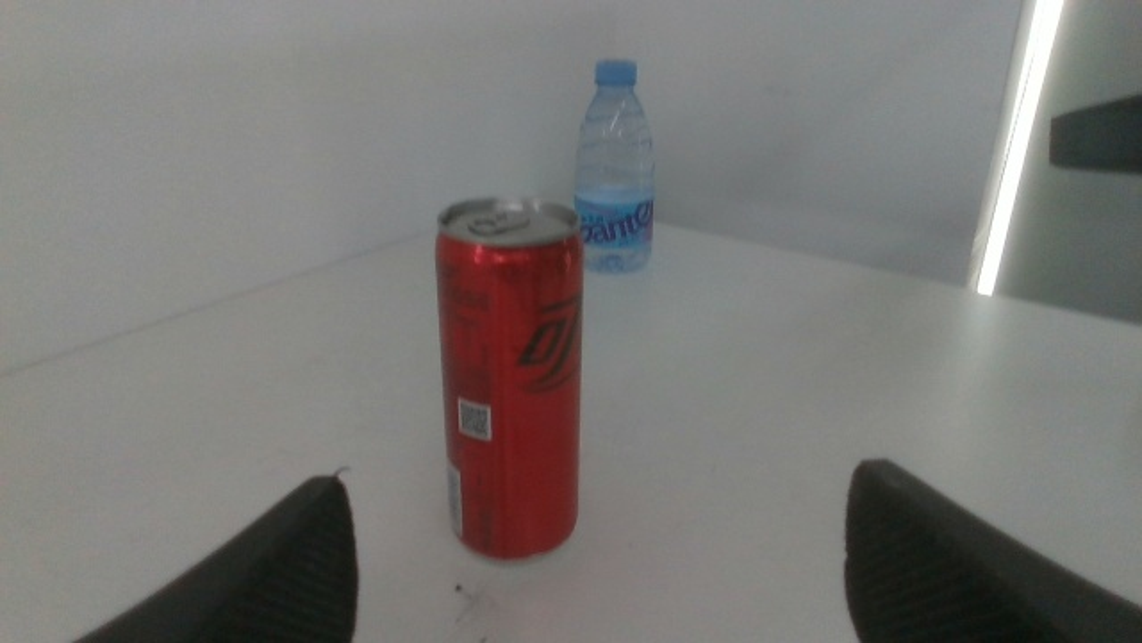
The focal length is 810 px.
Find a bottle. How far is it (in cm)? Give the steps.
Pixel: (616, 149)
Edges: (614, 61), (614, 272)
Apparent size = 272 − 61 = 211 px
Real size ≈ 16.1 cm
Depth = focal length × real size / apparent size = 810 × 16.1 / 211 = 61.8 cm
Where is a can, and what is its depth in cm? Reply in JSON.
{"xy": [509, 242], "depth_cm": 27.5}
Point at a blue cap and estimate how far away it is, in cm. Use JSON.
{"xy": [616, 72], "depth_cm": 60.2}
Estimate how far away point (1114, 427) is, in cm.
44.3
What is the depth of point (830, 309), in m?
0.581
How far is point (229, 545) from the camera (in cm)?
9.5
